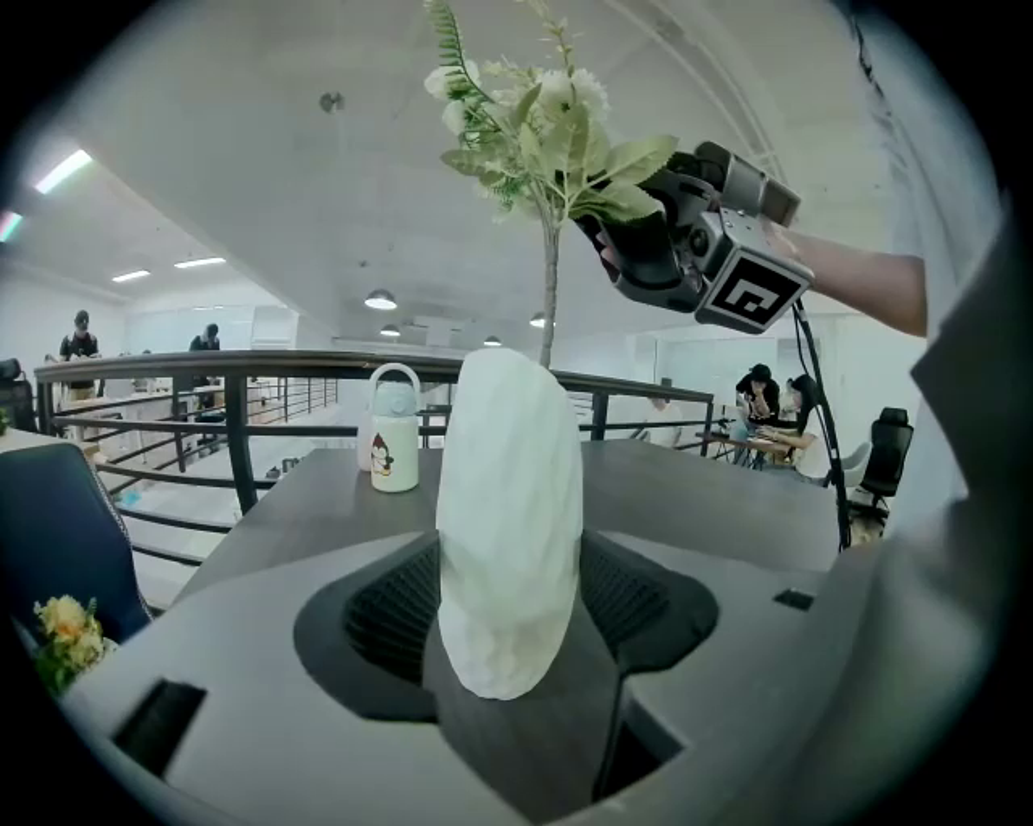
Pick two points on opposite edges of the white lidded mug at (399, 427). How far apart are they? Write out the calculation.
Real size ~ 7.8 cm
Opposite edges: (370, 427), (417, 428)
Size in the image = sqrt((417 - 370)**2 + (428 - 427)**2) = 47 px
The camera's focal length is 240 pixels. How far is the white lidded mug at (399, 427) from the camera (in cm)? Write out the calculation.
Depth = focal length * real size / size in the image = 240 * 7.8 / 47 = 39.8 cm
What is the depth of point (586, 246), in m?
3.592
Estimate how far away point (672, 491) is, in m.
0.451
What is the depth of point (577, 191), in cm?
11.3
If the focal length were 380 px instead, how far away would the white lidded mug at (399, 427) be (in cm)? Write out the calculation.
Depth = focal length * real size / size in the image = 380 * 7.8 / 47 = 63.1 cm
